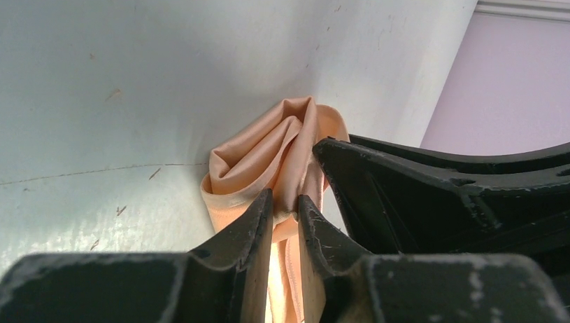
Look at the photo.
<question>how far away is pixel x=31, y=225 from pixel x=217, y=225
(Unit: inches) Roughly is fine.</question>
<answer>Somewhere around 3 in.</answer>
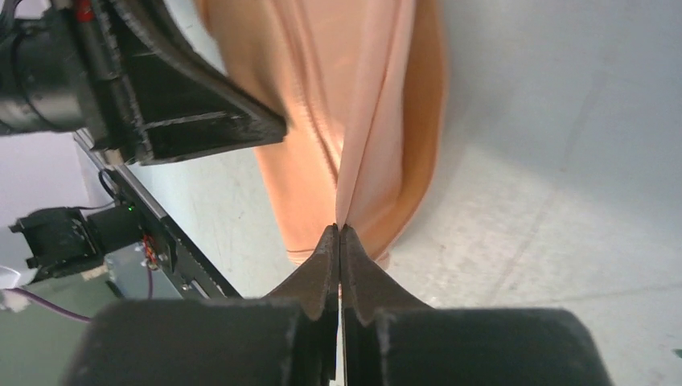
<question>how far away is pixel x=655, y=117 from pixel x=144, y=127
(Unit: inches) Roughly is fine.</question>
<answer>Somewhere around 9 in.</answer>
